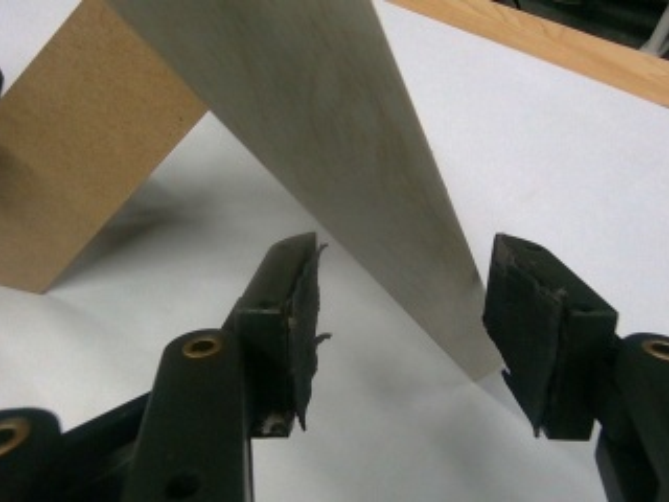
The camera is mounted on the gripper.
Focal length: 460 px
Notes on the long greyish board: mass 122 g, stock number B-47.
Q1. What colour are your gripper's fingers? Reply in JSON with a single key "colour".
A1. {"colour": "black"}

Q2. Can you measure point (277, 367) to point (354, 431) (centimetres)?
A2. Roughly 11.2 centimetres

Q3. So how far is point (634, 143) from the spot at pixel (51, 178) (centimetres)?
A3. Roughly 30.1 centimetres

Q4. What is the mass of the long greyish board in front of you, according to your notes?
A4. 122 g

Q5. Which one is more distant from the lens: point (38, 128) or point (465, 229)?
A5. Point (465, 229)

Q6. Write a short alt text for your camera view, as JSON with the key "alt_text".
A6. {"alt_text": "An open robot gripper with worn finger pads in front of flat boards on a white surface"}

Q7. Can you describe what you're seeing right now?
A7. My two gripper fingers are open above a white surface, with a long greyish board between and beyond them, a brown board to the left and a strip of light wood along the top right edge.

